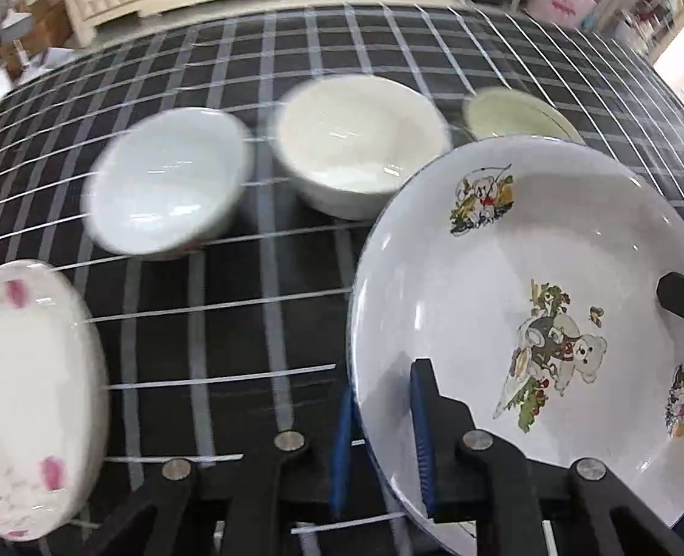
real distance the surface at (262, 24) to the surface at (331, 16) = 8.7 centimetres
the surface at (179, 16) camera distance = 116.9 centimetres
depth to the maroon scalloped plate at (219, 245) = no maroon scalloped plate in this image
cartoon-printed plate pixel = (547, 251)
